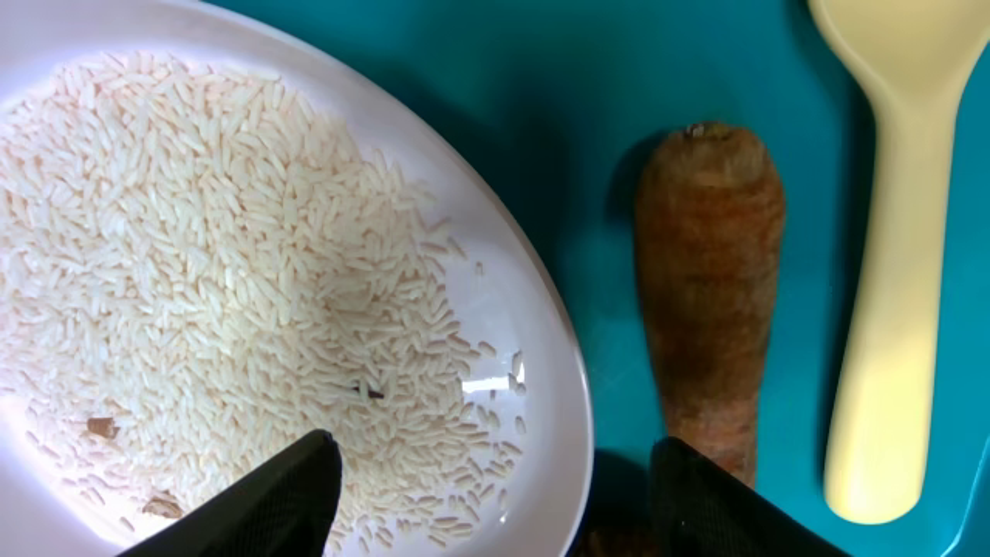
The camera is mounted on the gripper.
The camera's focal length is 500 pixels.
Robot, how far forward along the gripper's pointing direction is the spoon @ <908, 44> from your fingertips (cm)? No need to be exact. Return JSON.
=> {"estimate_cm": 2}
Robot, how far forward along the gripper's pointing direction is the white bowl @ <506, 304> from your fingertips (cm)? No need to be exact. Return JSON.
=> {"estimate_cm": 3}
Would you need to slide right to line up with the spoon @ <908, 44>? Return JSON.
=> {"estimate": true}
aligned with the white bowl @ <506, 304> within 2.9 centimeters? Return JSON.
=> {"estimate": true}
